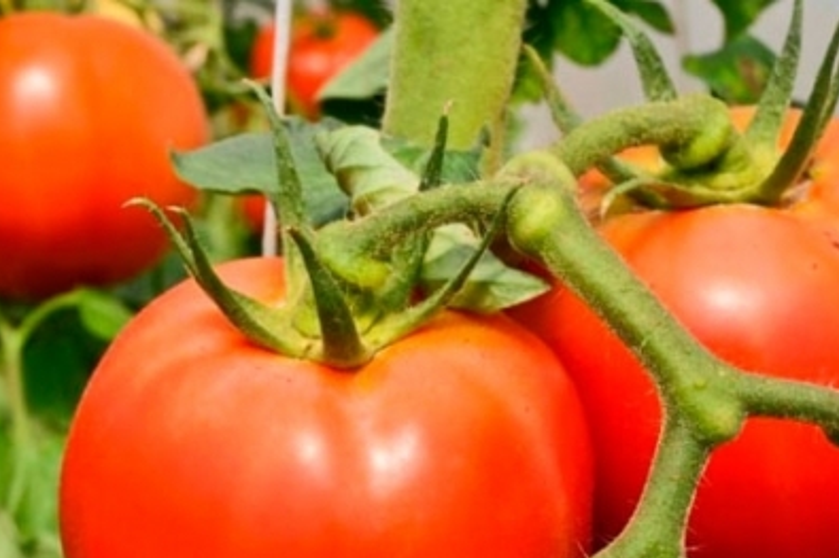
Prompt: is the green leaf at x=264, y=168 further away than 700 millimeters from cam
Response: nope

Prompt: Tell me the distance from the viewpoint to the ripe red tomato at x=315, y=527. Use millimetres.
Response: From the viewpoint of this photo, the ripe red tomato at x=315, y=527 is 392 millimeters away.

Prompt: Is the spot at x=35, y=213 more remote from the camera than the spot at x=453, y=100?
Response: yep

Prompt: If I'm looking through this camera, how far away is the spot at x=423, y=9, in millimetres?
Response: Looking through the camera, the spot at x=423, y=9 is about 433 millimeters away.

